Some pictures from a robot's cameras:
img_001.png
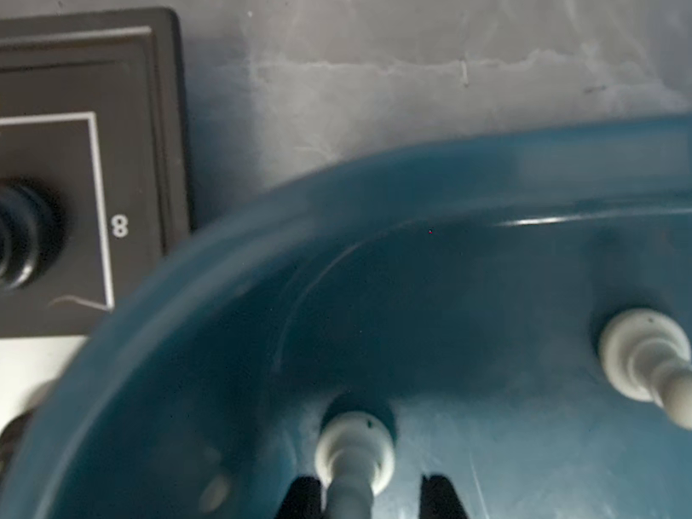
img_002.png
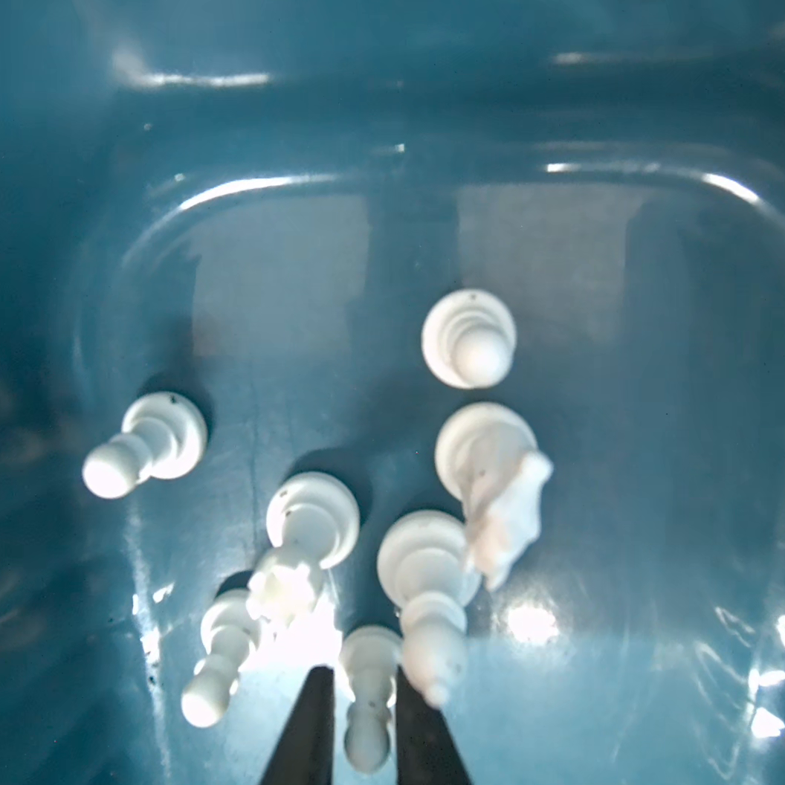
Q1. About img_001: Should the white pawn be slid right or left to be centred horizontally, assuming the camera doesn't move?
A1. left

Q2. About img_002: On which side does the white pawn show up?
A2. left

